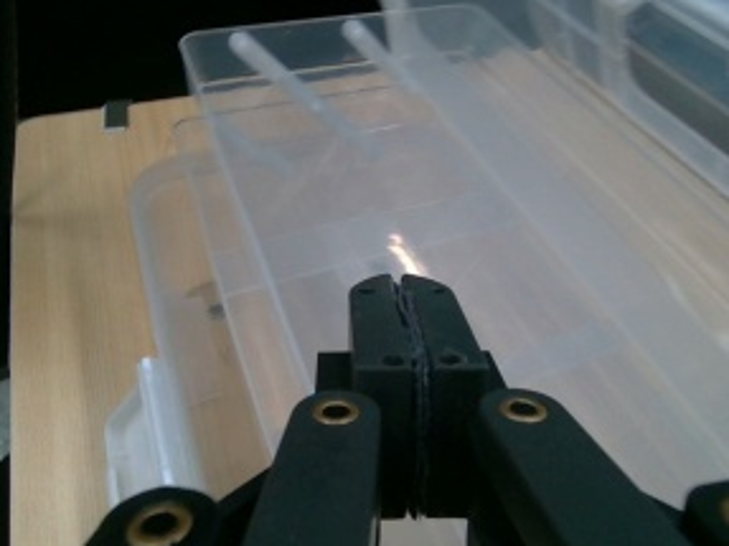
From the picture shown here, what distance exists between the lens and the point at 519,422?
0.070m

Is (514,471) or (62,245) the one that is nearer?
(514,471)

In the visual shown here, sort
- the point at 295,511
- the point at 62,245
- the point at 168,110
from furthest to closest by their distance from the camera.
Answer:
the point at 168,110
the point at 62,245
the point at 295,511

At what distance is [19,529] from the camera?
0.266 m

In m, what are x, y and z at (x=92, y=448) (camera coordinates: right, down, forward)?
(-0.151, 0.097, 0.298)

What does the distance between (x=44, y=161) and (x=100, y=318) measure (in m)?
0.190

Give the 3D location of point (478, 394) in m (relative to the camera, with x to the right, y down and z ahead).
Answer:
(0.017, 0.018, 0.081)

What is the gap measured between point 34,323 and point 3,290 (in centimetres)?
7.4

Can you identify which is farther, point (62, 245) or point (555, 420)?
point (62, 245)

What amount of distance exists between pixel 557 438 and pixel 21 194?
478 mm

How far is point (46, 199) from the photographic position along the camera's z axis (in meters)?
0.430

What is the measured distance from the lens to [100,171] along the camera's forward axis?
46.0 centimetres

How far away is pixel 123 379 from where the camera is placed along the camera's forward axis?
330 mm

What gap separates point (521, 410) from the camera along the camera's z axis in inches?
2.93

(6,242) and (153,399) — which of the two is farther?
(6,242)

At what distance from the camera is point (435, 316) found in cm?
10.0

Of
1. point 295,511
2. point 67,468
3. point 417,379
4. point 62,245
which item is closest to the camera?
point 295,511

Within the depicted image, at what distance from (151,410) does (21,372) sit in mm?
174

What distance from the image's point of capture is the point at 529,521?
0.188ft

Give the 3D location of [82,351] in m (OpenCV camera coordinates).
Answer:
(-0.177, 0.050, 0.339)

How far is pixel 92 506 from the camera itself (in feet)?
0.910
